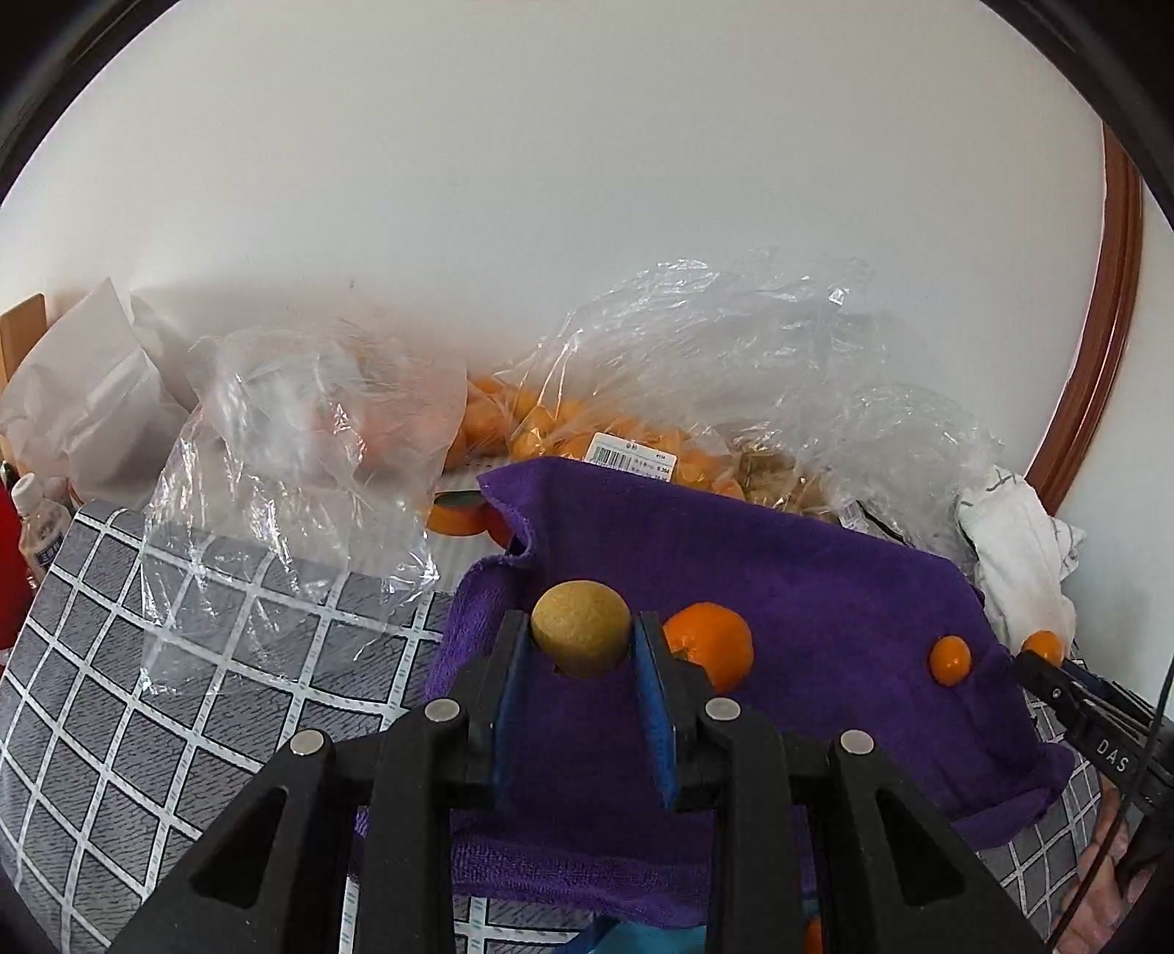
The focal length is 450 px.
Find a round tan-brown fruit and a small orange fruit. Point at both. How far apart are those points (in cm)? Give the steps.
Round tan-brown fruit: at (580, 637), depth ≈ 10.8 cm
Small orange fruit: at (951, 659), depth ≈ 19.9 cm
Gap in the image plane ≈ 23.9 cm
Depth gap = 19.9 - 10.8 = 9.1 cm
Total distance = √(gap in the image plane² + depth gap²) = √(23.9² + 9.1²) = 25.6 cm
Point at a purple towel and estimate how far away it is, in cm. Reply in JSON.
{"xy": [793, 580], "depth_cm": 25.9}
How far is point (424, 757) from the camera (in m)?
0.062
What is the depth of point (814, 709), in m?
0.186
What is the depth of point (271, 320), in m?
0.318
